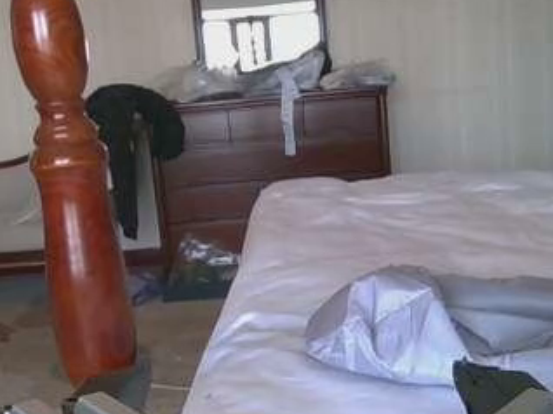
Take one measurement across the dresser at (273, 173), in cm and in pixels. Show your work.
True size ≈ 115.8 cm
Opposite edges: (155, 186), (388, 161)
Apparent size = √((388 - 155)² + (186 - 161)²) = 234 px
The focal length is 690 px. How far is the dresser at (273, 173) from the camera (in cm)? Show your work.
Distance from the camera = focal length · true size / apparent size = 690 · 115.8 / 234 = 341.5 cm
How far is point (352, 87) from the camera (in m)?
3.288
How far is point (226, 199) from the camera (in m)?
3.404
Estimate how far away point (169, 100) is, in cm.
338.1
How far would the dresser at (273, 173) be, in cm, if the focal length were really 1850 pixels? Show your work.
Distance from the camera = focal length · true size / apparent size = 1850 · 115.8 / 234 = 915.5 cm
